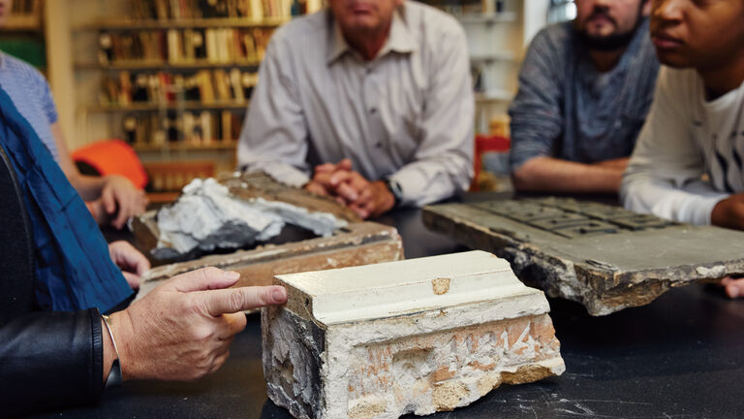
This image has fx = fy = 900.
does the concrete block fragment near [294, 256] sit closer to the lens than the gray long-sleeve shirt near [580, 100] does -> yes
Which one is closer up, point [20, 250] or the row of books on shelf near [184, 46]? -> point [20, 250]
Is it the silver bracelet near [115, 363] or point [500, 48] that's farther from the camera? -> point [500, 48]
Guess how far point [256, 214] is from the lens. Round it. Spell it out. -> four feet
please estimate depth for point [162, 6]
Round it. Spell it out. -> thirteen feet
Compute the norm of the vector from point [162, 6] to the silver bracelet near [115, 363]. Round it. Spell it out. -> eleven feet
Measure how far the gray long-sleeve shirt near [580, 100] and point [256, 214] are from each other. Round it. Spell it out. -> three feet
